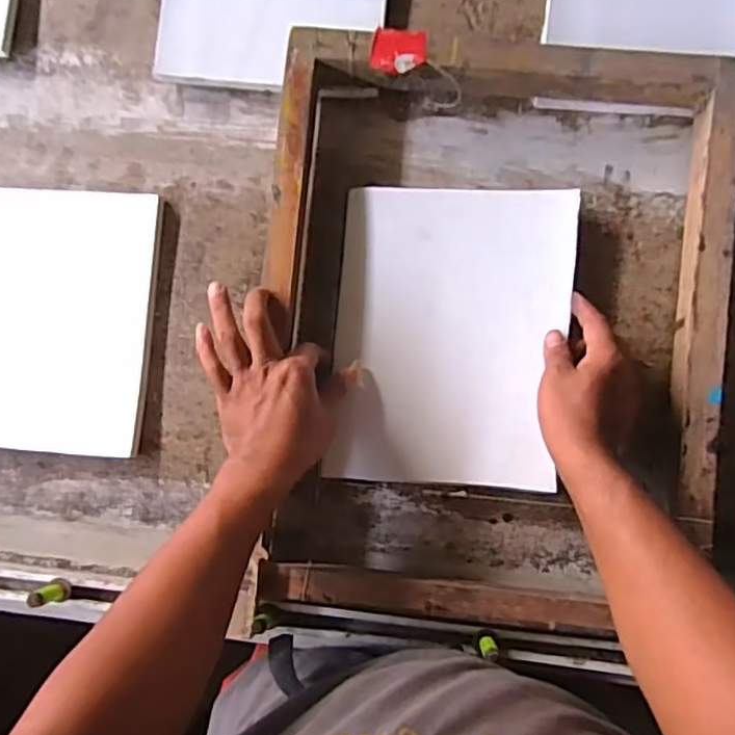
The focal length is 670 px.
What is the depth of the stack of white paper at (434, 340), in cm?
60.9
